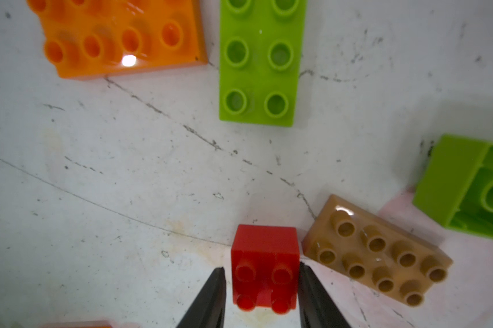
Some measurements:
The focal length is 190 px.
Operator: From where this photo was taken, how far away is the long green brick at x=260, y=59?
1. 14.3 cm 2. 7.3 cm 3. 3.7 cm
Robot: 2. 7.3 cm
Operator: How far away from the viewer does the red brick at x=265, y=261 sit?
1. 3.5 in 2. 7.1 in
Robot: 1. 3.5 in
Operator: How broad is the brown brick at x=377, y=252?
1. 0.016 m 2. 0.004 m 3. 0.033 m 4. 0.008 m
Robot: 3. 0.033 m
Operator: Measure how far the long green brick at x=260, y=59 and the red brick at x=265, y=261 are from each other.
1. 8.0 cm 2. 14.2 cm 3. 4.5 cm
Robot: 1. 8.0 cm
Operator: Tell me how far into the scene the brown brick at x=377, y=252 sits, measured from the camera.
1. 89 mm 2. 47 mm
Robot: 1. 89 mm
